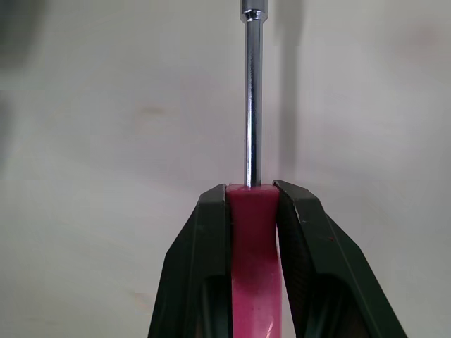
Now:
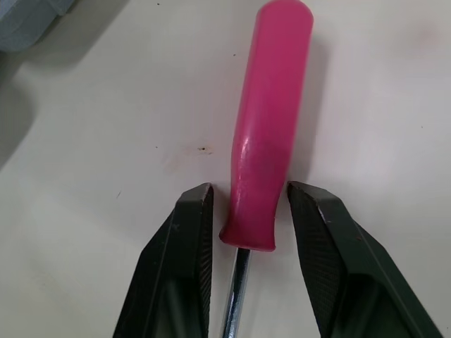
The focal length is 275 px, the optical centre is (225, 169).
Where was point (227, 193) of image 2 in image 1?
moved
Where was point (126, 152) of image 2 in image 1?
[93, 126]
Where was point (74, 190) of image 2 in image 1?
[63, 167]
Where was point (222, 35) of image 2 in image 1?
out of view
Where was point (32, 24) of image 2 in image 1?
out of view
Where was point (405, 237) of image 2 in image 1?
[347, 145]
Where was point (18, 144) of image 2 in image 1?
[10, 141]
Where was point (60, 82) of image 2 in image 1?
[23, 80]
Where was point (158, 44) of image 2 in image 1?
[91, 22]
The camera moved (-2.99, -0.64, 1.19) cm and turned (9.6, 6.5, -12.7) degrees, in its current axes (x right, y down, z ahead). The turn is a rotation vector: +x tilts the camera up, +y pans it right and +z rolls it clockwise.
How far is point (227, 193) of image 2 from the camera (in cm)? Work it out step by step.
Match in image 1: it moved, so can't triangulate
Depth ~ 9.8 cm
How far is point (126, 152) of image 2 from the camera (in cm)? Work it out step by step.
Match in image 1: (93, 126)
Lens distortion: small
Without the rotation = (93, 126) rotated by (-9.6, -6.5, 12.7) degrees = (64, 138)
Disparity in x = 64 - 126 = -62 px
Pixels from centre = 64 - 225 = -161 px
Depth = (focal length * move right - pixels from centre * move ahead) / disparity = (275 * (-2.99) - (-161) * 1.19) / (-62) = (-822.25 - (-191.59)) / (-62) = -630.66 / (-62) = 10.2 cm
